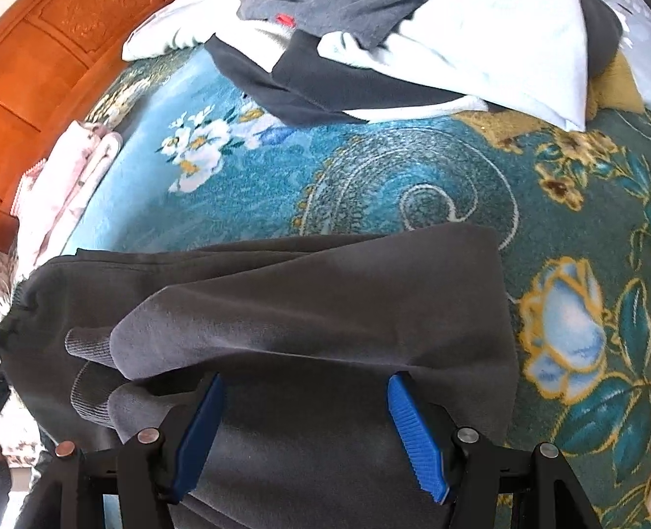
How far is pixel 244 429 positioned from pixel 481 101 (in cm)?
23.8

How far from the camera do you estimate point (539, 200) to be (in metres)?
0.161

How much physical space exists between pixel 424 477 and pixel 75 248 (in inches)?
20.53

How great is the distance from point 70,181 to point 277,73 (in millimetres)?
422

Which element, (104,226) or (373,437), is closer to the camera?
(373,437)

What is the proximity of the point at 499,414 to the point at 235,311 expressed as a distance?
132 mm

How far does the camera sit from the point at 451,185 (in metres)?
0.187

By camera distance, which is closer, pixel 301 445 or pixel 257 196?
pixel 301 445

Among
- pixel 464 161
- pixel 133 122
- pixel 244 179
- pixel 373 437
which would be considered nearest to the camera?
pixel 373 437

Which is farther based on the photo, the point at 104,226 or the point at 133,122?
the point at 133,122

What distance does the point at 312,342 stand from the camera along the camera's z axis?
0.401ft

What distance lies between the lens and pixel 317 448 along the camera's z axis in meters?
0.114

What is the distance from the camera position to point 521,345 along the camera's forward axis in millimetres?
136

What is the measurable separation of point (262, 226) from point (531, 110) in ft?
0.709

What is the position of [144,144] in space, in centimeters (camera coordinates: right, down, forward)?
(-27.0, -19.3, 37.5)

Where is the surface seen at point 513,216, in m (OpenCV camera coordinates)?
(0.120, -0.033, 0.164)

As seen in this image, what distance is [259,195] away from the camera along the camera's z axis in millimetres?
239

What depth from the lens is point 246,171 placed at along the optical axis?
0.257 meters

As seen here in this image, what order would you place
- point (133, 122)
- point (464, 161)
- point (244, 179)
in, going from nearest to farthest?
point (464, 161) → point (244, 179) → point (133, 122)

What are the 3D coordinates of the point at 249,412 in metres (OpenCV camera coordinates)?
(-0.035, 0.068, 0.124)

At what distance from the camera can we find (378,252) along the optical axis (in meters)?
0.146

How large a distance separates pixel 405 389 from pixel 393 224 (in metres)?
0.116

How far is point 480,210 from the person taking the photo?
0.568 ft
